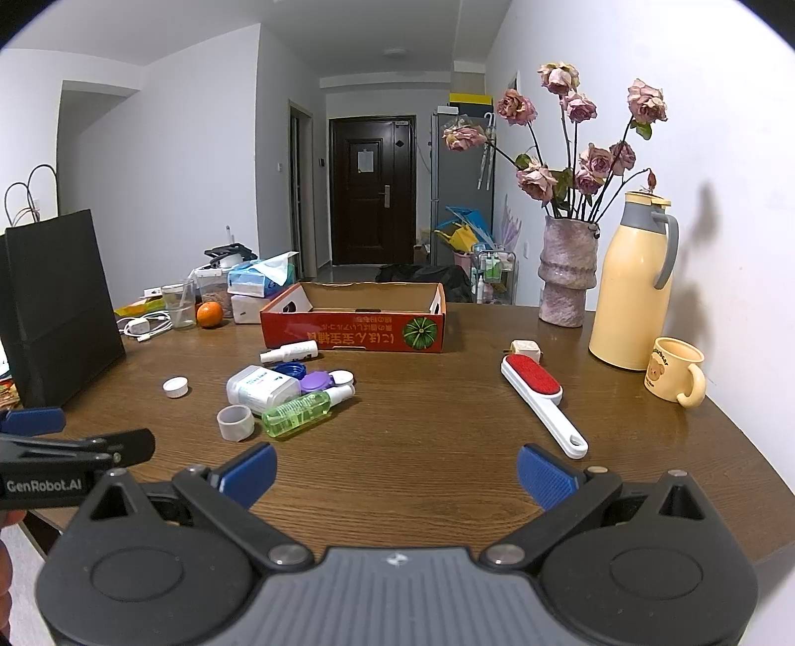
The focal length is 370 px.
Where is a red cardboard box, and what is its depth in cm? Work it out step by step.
Pixel: (387, 317)
Edges: (260, 313), (444, 318)
Size in the image = √((444 - 260)² + (318 - 313)²) = 184 px
Actual size ≈ 32.8 cm
Depth = focal length × actual size / size in the image = 370 × 32.8 / 184 = 66.0 cm
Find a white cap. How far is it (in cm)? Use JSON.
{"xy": [338, 393], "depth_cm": 48.1}
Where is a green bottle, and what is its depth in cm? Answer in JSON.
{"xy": [291, 416], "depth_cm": 43.0}
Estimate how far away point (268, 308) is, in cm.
66.6
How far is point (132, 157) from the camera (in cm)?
248.9
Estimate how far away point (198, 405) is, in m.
0.483
